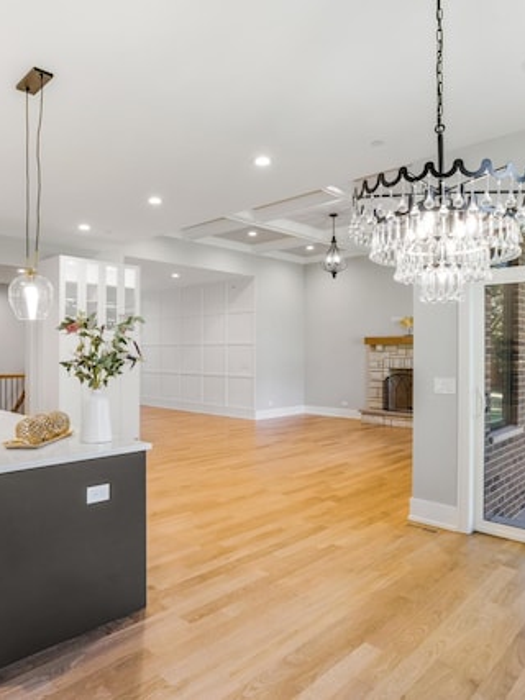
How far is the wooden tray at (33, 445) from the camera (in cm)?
252.3
